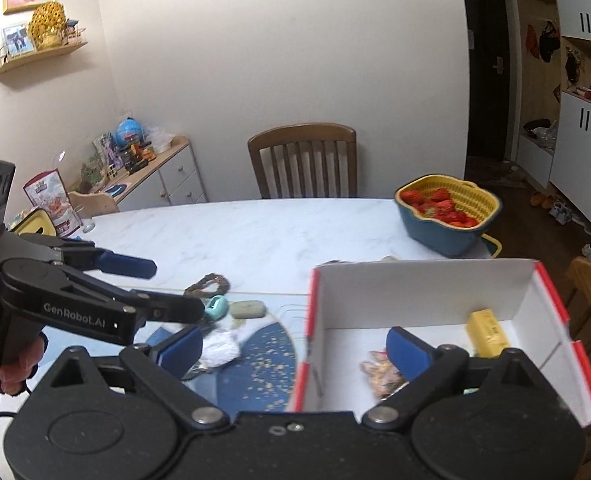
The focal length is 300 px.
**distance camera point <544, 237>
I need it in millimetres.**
roughly 1540 millimetres

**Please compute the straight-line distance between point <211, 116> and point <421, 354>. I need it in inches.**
roughly 55 inches

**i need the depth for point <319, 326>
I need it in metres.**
roughly 0.31 metres

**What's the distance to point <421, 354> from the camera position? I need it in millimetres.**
roughly 93 millimetres

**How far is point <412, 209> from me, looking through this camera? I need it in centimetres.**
roughly 45 centimetres

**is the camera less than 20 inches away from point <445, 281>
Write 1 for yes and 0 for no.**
1

